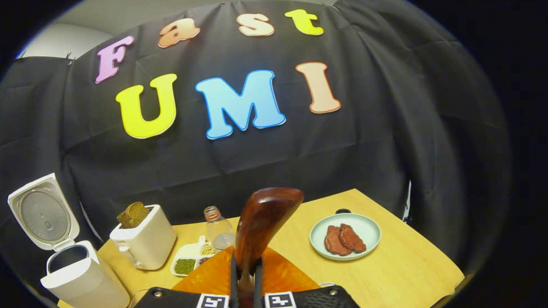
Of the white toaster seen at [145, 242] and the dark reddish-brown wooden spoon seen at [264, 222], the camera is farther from the white toaster.
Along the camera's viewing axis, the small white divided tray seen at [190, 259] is 39.7 centimeters out.
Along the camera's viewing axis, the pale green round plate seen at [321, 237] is 45.6 centimeters out.
